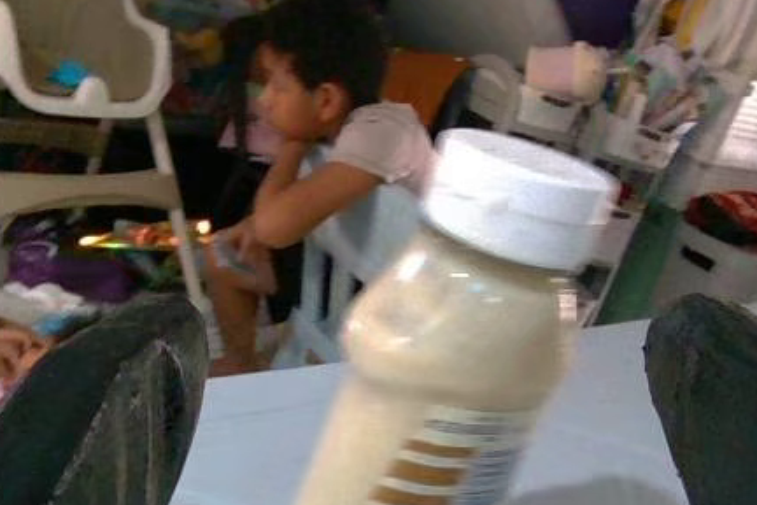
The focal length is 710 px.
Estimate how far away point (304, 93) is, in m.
1.020
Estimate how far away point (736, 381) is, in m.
0.080
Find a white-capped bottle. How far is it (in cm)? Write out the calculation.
Location: (438, 418)
Endpoints: (345, 367), (530, 437)
Apparent size = √((530 - 345)² + (437 - 367)²) = 198 px
True size ≈ 4.8 cm
Depth = focal length · true size / apparent size = 710 · 4.8 / 198 = 17.2 cm
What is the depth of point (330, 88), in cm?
101.7
